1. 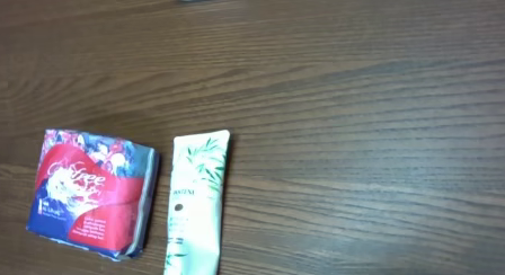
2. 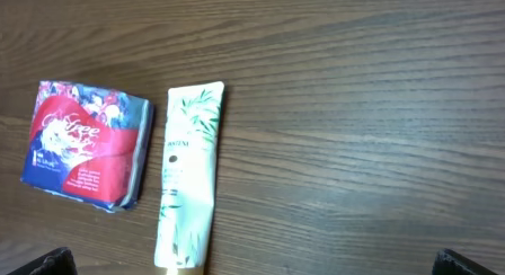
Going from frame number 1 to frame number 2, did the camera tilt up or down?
Down.
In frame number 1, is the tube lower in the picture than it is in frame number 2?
Yes.
